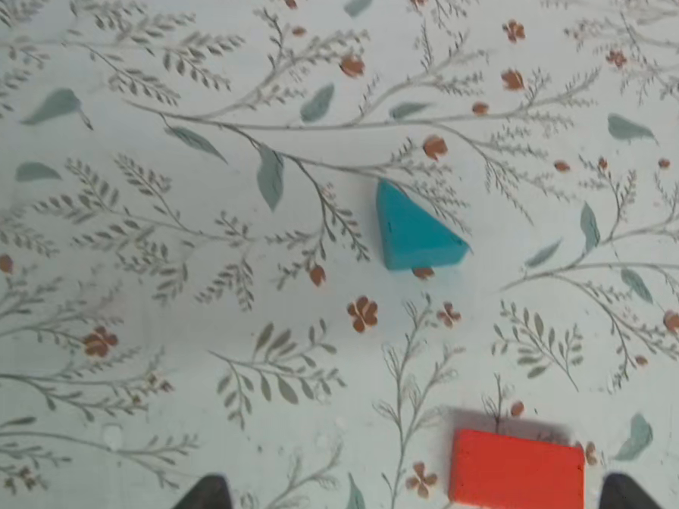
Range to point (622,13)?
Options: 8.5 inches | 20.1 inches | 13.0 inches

13.0 inches

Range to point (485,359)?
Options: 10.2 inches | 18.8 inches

10.2 inches

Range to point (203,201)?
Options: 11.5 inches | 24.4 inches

11.5 inches

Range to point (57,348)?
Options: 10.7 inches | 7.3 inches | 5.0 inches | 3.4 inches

10.7 inches

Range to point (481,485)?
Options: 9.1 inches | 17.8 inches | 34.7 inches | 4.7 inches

9.1 inches

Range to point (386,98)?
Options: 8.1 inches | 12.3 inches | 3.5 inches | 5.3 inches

12.3 inches

